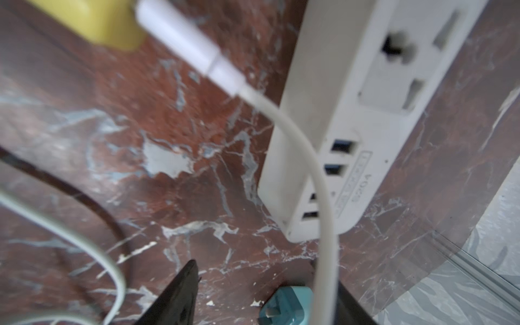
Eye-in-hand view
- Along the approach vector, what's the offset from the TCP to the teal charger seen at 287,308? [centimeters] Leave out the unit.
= 2.6
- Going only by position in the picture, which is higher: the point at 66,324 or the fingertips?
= the fingertips
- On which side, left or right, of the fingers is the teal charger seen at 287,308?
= right
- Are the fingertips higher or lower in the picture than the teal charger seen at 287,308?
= higher
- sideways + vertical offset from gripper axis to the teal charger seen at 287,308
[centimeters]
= right 2.8 / down 8.6
